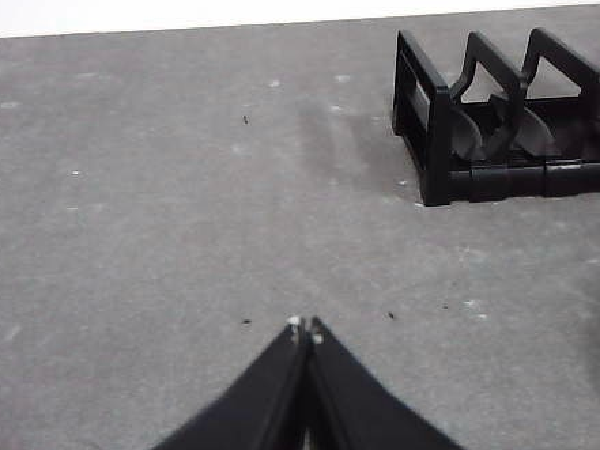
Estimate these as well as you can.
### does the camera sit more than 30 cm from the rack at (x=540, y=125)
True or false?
True

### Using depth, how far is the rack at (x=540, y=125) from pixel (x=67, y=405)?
34.1 cm

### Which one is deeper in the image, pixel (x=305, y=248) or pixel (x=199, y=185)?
Pixel (x=199, y=185)

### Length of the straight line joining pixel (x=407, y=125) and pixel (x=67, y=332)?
27.9 cm

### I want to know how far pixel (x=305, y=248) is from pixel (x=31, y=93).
35.9 cm

